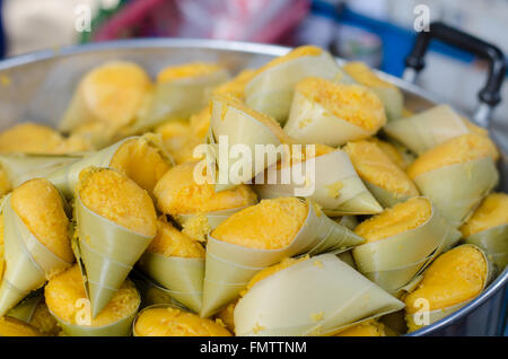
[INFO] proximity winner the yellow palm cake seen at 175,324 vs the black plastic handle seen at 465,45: The yellow palm cake.
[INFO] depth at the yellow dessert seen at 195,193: 46 cm.
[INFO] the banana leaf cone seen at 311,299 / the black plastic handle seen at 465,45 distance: 28 cm.
